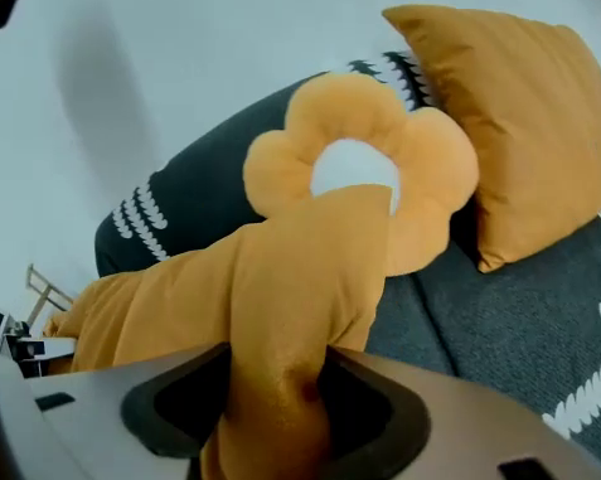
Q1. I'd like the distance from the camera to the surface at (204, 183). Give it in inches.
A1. 13 in

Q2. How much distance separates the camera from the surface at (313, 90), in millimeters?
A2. 202 mm

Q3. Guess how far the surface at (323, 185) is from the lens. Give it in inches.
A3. 10 in

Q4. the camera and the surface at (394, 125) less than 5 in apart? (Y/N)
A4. N

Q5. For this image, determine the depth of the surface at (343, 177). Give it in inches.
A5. 9 in

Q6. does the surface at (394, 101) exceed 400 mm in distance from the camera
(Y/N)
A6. N

